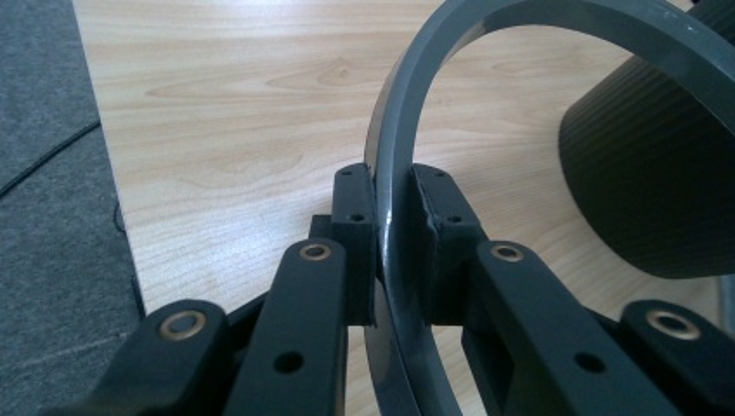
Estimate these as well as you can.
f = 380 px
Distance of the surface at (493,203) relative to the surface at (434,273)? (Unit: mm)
230 millimeters
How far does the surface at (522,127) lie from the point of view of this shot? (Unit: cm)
34.1 centimeters
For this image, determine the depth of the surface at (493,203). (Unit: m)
0.295 meters
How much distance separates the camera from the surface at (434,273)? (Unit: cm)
8.3 centimeters
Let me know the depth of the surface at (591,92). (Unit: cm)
34.0 centimeters
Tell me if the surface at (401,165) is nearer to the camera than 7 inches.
yes
